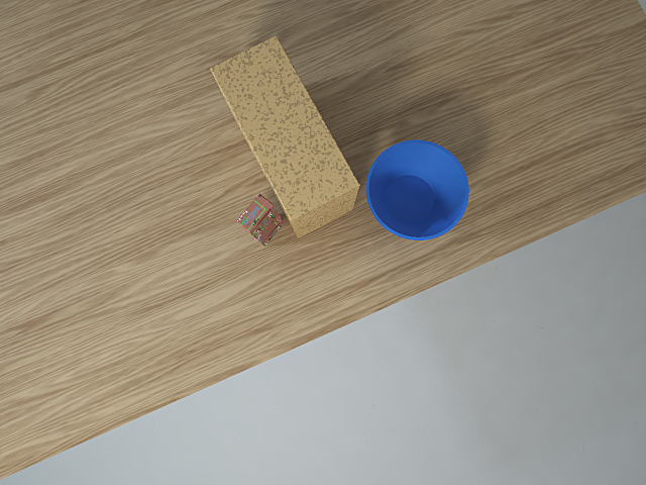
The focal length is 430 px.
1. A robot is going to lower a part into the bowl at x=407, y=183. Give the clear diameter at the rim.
9.3 cm
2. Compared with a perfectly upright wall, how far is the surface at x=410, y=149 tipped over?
26°
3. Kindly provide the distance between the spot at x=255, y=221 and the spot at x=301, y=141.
7.7 cm
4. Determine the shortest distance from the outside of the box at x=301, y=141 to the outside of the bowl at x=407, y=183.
1.1 cm
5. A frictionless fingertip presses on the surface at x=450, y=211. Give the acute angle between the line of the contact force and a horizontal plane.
27°
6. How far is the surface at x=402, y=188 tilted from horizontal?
0°
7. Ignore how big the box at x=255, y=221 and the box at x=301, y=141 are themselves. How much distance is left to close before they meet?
0.6 cm
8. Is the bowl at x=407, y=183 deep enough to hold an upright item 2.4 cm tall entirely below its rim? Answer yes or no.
Yes
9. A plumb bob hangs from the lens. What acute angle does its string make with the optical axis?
8°
